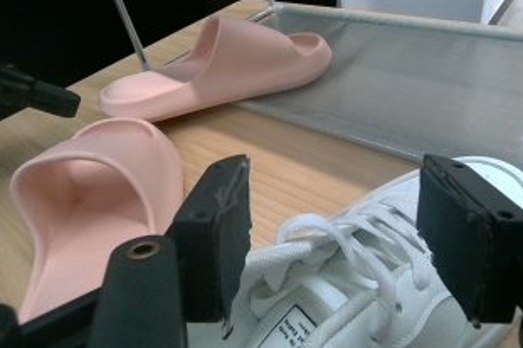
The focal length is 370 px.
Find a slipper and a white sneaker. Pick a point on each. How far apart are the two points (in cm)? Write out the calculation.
Slipper: at (246, 63), depth ~ 38.3 cm
White sneaker: at (352, 318), depth ~ 11.4 cm
Difference across the image ~ 16.9 cm
Depth difference = 38.3 - 11.4 = 26.9 cm
Distance = sqrt(difference across the image**2 + depth difference**2) = sqrt(16.9**2 + 26.9**2) = 31.8 cm
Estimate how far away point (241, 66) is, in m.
0.383
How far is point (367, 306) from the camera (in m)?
0.119
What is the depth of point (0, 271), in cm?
27.9
